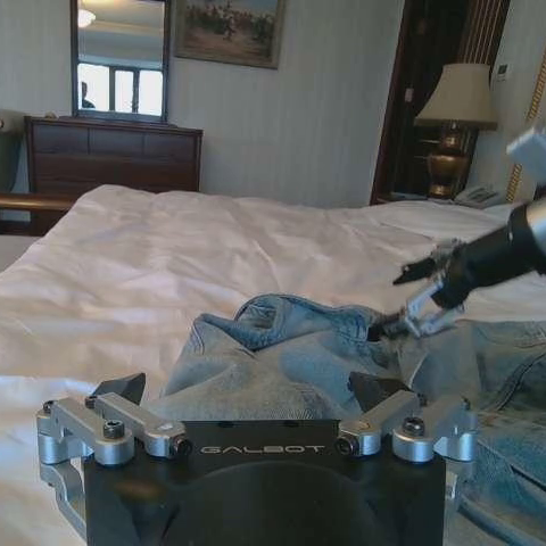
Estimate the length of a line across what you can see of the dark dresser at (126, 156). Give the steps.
Real size ≈ 112.2 cm
Edges: (29, 156), (199, 156)
Size in pixels = 199 - 29 = 170 px
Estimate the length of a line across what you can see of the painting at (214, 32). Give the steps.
Real size ≈ 77.8 cm
Edges: (177, 31), (280, 34)
Size in pixels = sqrt((280 - 177)^2 + (34 - 31)^2) = 103 px
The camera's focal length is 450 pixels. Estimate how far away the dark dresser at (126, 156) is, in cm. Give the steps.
Depth = focal length * real size / size in pixels = 450 * 112.2 / 170 = 297.0 cm
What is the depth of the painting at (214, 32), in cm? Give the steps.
Depth = focal length * real size / size in pixels = 450 * 77.8 / 103 = 339.9 cm
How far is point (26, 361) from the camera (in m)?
0.41
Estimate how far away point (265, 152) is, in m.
3.65
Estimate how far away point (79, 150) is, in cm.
296.6
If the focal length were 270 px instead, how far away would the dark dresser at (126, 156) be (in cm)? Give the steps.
Depth = focal length * real size / size in pixels = 270 * 112.2 / 170 = 178.2 cm
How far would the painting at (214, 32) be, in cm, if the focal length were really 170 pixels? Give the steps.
Depth = focal length * real size / size in pixels = 170 * 77.8 / 103 = 128.4 cm
